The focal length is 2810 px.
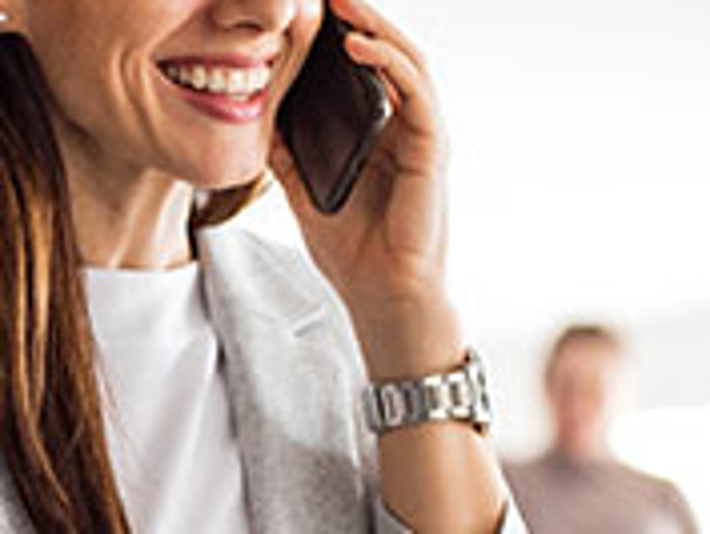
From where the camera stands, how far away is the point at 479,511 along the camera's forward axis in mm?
1272

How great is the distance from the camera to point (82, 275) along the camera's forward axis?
1302mm

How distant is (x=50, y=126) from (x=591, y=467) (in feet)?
13.2

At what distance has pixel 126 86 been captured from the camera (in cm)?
125

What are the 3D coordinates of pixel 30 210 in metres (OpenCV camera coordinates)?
(-0.14, -0.03, 1.26)

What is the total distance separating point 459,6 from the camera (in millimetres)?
6262

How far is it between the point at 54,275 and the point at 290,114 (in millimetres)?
147

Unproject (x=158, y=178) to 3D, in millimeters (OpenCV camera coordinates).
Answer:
(-92, -42, 1323)

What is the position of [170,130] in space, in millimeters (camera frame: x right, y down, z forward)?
(-81, -61, 1252)

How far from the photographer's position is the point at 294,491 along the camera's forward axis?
4.21 ft

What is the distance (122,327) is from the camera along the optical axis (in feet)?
4.31

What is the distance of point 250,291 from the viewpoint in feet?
4.45

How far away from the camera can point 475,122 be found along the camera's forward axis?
7.07 meters

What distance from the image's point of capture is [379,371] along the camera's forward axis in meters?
1.29
